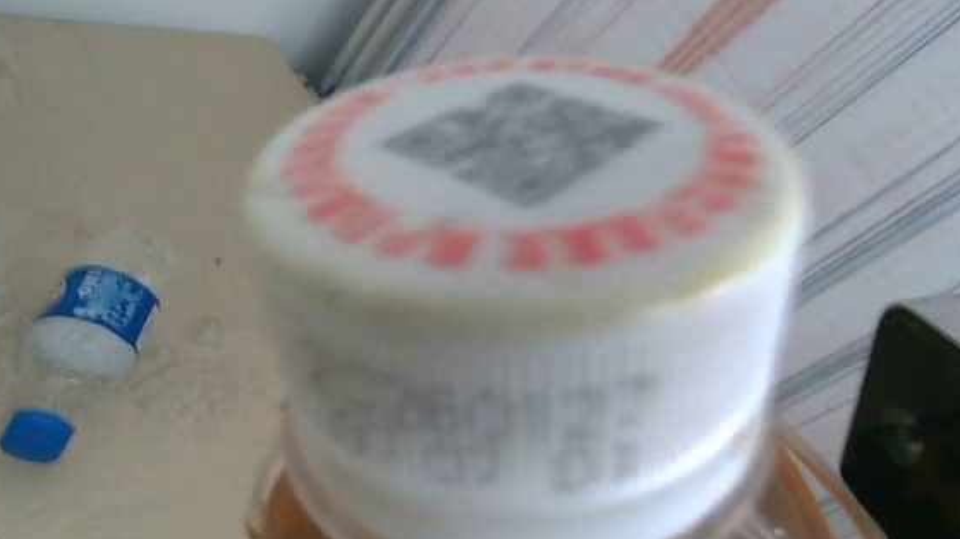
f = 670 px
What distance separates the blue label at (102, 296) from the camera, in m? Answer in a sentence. The estimated depth of the blue label at (102, 296) from the camera is 0.397m.
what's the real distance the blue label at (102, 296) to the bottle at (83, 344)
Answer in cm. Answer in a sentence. The Euclidean distance from the blue label at (102, 296) to the bottle at (83, 344) measures 3.2cm.
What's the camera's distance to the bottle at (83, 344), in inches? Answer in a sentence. Relative to the camera, the bottle at (83, 344) sits at a depth of 15.1in.
